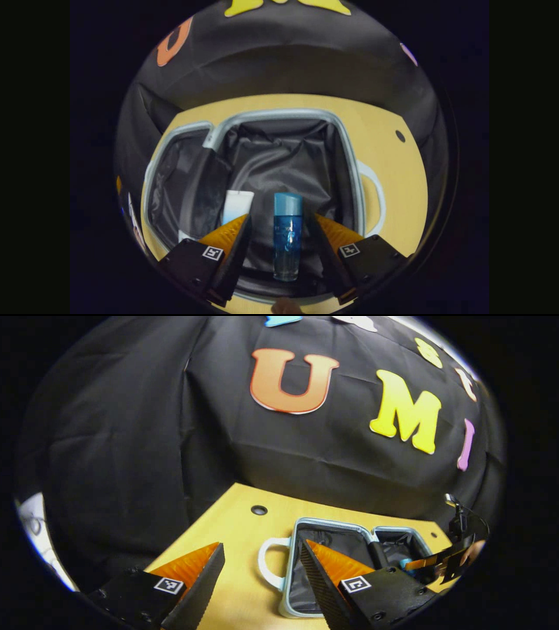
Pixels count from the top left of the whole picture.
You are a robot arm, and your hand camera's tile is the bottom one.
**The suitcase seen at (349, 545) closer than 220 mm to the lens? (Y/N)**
N

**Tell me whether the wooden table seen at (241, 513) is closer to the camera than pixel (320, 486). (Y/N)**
Y

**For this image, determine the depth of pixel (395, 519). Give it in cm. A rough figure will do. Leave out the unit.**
58

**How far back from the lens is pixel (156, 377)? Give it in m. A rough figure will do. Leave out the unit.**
0.36

